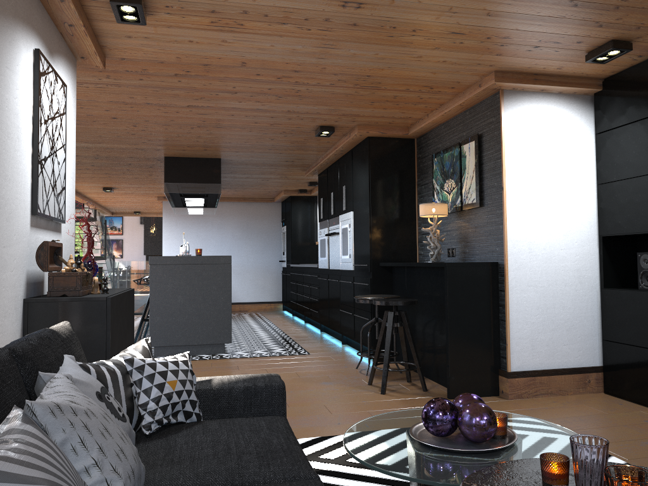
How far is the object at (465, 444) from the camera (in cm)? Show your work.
Opposite edges: (408, 431), (517, 439)
True span ~ 40.8 cm
Apparent span = sqrt((517 - 408)**2 + (439 - 431)**2) = 109 px
Focal length ~ 560 px
Depth = focal length * true span / apparent span = 560 * 40.8 / 109 = 209.6 cm
